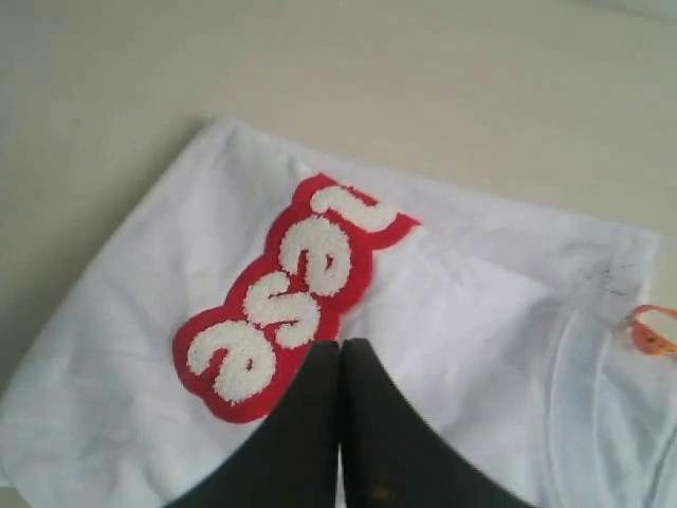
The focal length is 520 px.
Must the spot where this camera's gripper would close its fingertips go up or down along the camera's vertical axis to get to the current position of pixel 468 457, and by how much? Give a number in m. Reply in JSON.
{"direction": "down", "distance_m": 0.081}

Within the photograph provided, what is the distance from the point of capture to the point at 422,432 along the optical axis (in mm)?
79

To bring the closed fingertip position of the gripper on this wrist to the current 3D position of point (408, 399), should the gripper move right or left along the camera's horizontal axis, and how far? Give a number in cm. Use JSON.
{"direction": "right", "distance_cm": 3.8}

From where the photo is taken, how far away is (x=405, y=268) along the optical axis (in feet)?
1.033

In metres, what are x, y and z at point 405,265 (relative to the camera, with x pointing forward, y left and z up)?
(0.314, -0.042, -0.020)

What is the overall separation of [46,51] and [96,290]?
27.3cm

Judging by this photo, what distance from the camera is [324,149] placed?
1.220 ft

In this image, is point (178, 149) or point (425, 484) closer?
point (425, 484)

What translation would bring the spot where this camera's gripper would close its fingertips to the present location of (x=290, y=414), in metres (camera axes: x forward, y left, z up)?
(-0.036, 0.009, 0.005)

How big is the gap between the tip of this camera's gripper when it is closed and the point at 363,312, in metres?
0.176

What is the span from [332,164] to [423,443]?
299mm

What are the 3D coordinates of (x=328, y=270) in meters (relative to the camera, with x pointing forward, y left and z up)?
(0.298, 0.005, -0.022)

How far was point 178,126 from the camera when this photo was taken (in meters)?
0.396

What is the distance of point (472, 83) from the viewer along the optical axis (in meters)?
0.384

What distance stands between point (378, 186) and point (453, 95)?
0.094 metres

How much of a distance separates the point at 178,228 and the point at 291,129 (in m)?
0.114

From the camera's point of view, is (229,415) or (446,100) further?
(446,100)

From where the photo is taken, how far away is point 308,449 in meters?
0.074

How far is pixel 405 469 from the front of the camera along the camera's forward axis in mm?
69

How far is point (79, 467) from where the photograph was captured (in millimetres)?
254

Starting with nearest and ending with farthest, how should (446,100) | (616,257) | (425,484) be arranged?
1. (425,484)
2. (616,257)
3. (446,100)

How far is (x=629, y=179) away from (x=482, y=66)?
132mm

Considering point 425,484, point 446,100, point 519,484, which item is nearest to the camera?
point 425,484

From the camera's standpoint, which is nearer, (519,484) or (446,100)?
(519,484)

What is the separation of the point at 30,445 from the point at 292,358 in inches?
5.32

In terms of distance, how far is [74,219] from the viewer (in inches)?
14.30

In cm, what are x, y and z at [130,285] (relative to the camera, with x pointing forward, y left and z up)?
(30.0, 11.8, -3.0)
